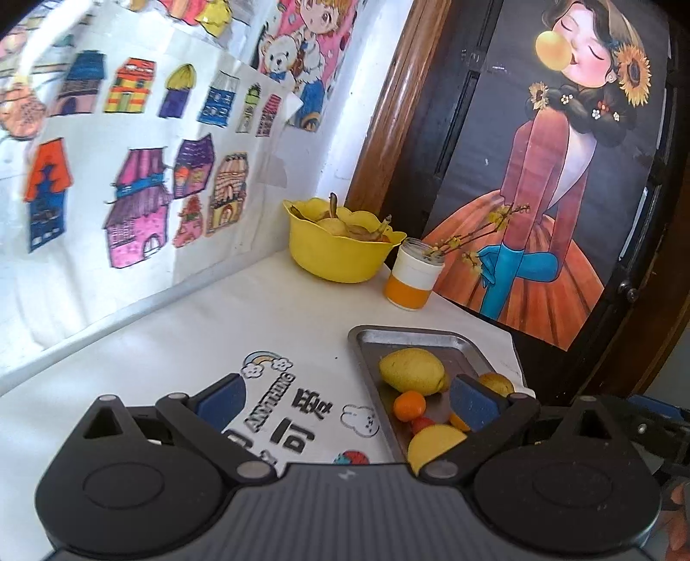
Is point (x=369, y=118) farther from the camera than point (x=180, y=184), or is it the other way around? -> point (x=369, y=118)
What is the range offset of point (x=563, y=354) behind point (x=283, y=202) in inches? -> 12.8in
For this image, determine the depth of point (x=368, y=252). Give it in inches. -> 19.0in
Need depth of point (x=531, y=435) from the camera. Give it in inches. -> 3.1in
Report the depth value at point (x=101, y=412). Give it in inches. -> 2.8in
